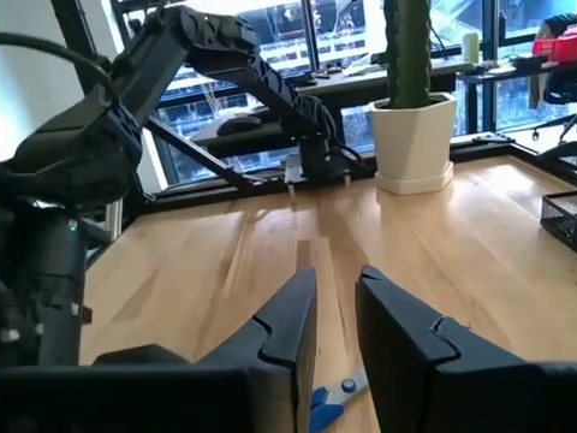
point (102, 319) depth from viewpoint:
47.2 cm
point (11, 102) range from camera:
277.1 cm
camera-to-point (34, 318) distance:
20.6 cm
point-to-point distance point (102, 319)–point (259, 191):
40.2 cm
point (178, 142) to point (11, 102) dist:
270.9 cm
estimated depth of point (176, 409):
3.5 cm
